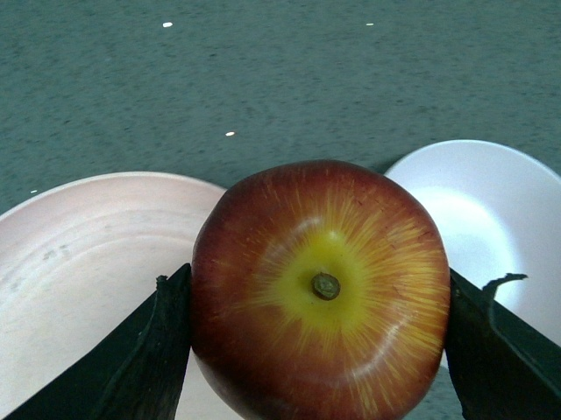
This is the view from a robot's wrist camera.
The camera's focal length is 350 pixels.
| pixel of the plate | (x=79, y=262) |
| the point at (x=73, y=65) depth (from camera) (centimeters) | 25.3 |
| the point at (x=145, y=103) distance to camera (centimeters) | 24.5 |
